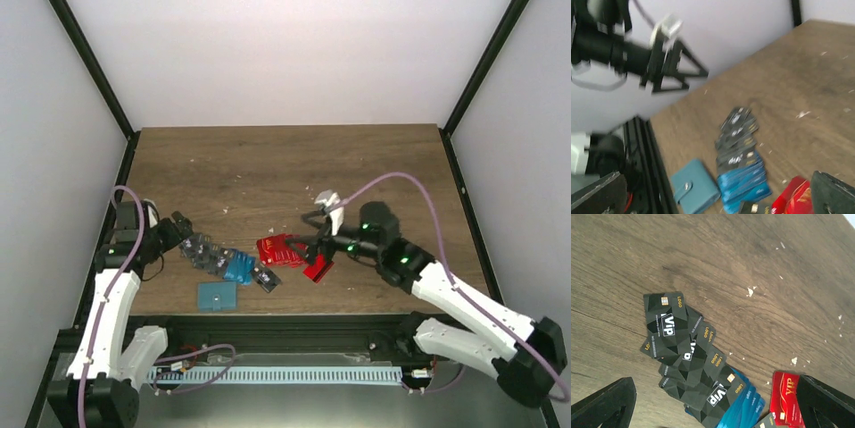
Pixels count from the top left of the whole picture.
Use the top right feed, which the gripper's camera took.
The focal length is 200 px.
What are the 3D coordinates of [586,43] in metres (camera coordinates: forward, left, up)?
(0.292, 0.185, 0.091)

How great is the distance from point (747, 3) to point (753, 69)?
0.249 meters

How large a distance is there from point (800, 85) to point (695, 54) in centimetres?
37.6

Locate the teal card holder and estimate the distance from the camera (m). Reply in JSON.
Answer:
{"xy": [693, 189], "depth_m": 0.381}

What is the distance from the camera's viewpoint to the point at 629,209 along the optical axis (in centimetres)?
41.1

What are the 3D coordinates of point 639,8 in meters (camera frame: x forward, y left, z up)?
(0.565, 0.207, 0.277)

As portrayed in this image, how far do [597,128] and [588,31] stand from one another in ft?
1.611

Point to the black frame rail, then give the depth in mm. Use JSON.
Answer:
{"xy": [650, 158], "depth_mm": 524}

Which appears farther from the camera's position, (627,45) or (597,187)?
(627,45)

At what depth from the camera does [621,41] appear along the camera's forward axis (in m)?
0.311

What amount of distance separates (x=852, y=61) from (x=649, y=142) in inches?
23.16

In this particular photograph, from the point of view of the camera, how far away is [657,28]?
13.51 inches

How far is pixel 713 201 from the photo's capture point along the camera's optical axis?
1.198ft

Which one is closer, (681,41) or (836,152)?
(681,41)

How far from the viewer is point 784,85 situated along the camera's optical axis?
53.5cm

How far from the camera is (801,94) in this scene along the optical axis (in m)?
0.483

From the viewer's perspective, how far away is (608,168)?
0.382 m

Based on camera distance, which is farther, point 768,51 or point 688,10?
point 768,51

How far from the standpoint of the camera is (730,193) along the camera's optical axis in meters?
0.354
